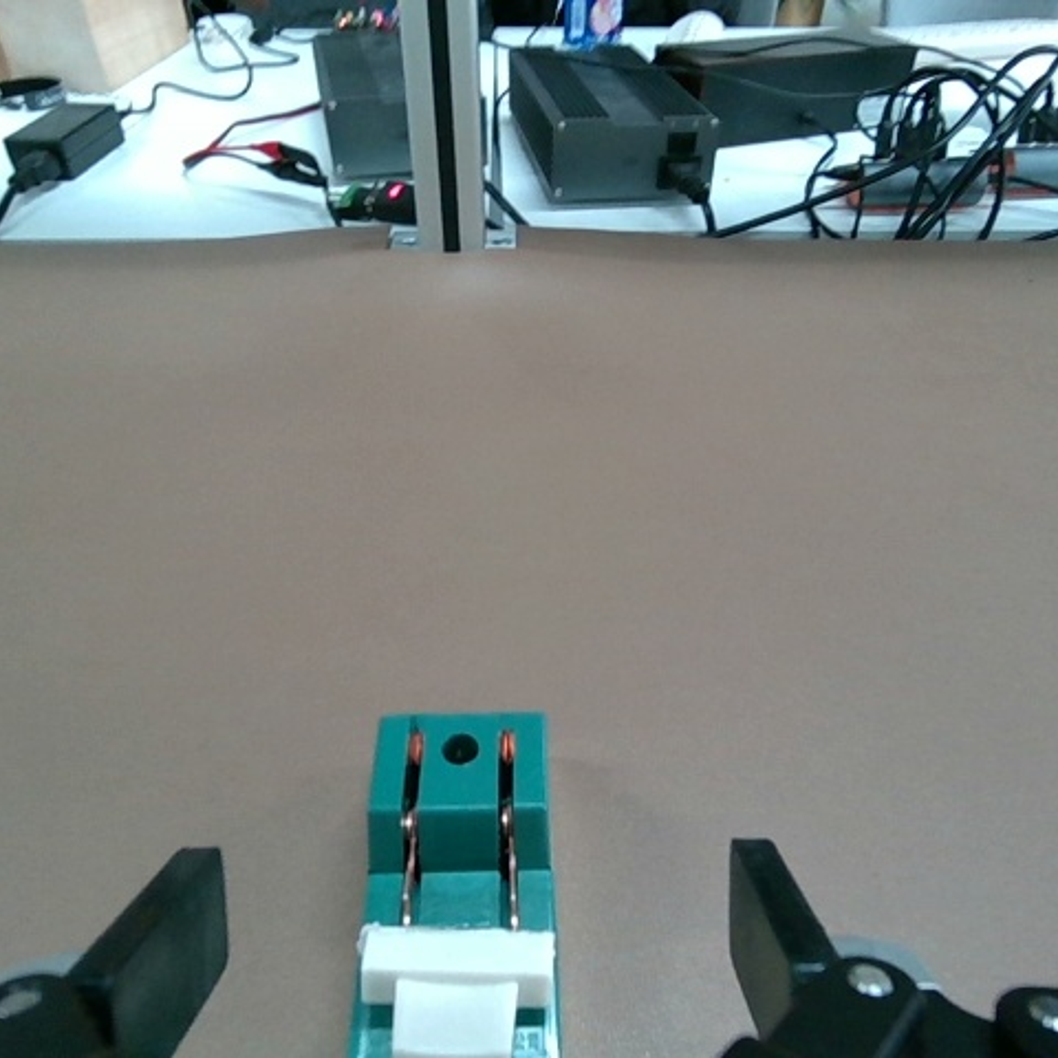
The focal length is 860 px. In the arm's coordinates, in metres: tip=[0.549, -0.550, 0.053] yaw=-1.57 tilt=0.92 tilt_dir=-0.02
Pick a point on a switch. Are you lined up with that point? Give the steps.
Switch: at (459, 851)
Going straight down, the gripper lands at: (487, 926)
Gap right in the image ≈ -0.007 m
Gap up in the image ≈ 0.015 m
Image right, in the arm's axes = (cos(yaw), sin(yaw)) = (cos(-1.57), sin(-1.57)) = (0.001, -1.000)
Image up, in the arm's axes = (-sin(yaw), cos(yaw)) = (1.000, 0.001)
Move = gap right × image right + gap up × image up = -0.007 × (0.001, -1.000) + 0.015 × (1.000, 0.001) = (0.015, 0.007) m
New position = tip + move = (0.549, -0.550) + (0.015, 0.007) = (0.564, -0.543) m
Distance to move = √(0.015² + 0.007²) = 0.017 m
Lined up (within 0.02 m)? 0.017 < 0.02, so yes
